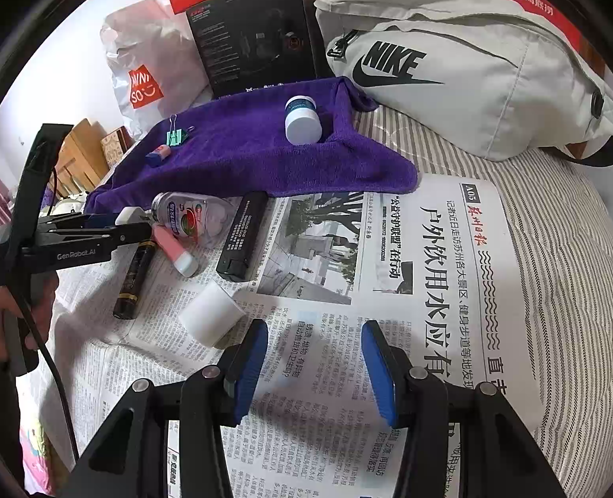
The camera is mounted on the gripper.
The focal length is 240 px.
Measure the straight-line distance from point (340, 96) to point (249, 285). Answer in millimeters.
Roughly 238 millimeters
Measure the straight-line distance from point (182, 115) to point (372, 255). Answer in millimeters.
Roughly 401 millimeters
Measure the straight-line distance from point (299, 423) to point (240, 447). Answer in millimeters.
Roughly 38 millimeters
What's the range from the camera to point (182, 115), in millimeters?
Roughly 342 millimeters
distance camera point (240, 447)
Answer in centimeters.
Roughly 9.2 centimeters
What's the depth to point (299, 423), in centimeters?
Roughly 9.4 centimeters
